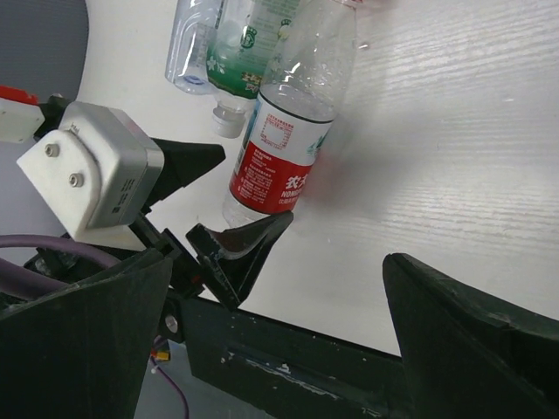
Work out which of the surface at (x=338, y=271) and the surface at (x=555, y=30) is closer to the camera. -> the surface at (x=555, y=30)
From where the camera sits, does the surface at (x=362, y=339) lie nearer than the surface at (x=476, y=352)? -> no
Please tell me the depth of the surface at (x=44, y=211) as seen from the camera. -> about 746 mm
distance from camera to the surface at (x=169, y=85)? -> about 441 mm
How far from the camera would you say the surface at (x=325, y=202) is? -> about 343 mm
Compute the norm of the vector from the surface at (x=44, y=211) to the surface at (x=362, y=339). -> about 681 mm
